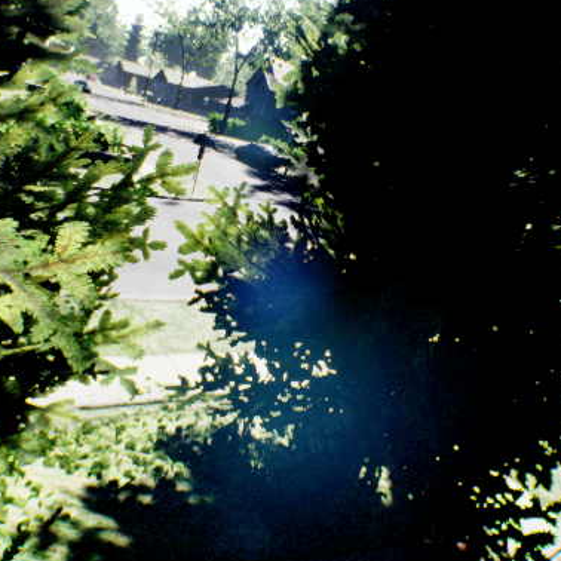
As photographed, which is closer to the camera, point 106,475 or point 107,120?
point 106,475

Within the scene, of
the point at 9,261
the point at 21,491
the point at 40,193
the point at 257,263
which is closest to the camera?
the point at 9,261

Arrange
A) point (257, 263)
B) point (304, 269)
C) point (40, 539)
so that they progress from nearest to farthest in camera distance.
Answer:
point (304, 269), point (40, 539), point (257, 263)

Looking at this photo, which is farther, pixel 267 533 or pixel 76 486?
pixel 267 533

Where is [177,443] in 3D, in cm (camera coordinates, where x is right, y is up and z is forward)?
(-128, -192, 615)

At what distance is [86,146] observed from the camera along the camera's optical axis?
292 centimetres

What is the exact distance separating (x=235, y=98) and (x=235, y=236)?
248 ft

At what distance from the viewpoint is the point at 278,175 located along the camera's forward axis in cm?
3346

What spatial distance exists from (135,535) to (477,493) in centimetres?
289

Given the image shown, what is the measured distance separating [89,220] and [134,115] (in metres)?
52.4

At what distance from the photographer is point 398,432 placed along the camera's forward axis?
15.4 ft

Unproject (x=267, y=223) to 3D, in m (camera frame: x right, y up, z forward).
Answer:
(-0.18, 0.77, 6.16)

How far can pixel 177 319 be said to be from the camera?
9.21 meters

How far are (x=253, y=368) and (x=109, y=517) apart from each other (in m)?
2.13

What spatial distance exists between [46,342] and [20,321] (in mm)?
1046

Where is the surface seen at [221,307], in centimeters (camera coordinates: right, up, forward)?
(-70, -28, 566)

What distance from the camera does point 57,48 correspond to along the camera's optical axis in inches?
107

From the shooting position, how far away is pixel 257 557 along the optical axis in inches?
191

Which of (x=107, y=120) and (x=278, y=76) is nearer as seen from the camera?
(x=107, y=120)

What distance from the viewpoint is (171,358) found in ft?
26.2

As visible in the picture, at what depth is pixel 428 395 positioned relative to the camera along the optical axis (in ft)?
15.3

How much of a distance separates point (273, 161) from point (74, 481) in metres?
31.3

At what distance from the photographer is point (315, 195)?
553 centimetres
